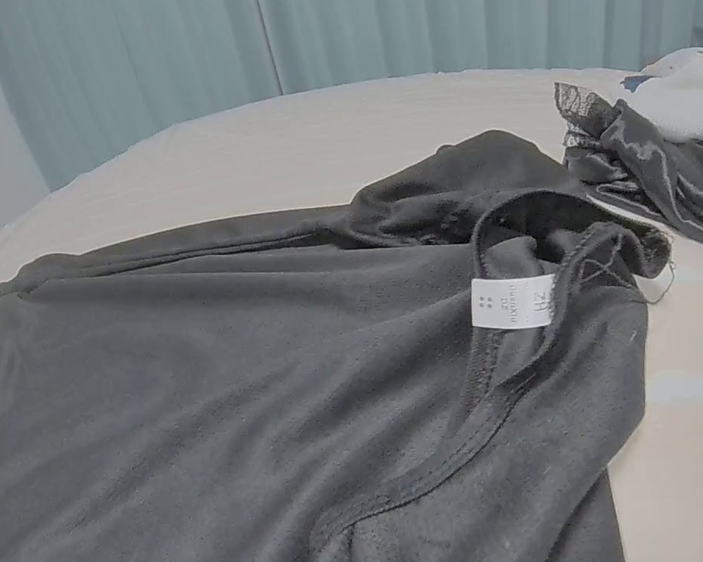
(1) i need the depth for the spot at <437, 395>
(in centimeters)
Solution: about 15.0 centimetres
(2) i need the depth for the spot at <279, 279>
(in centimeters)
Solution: about 23.8 centimetres
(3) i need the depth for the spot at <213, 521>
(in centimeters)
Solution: about 12.6 centimetres
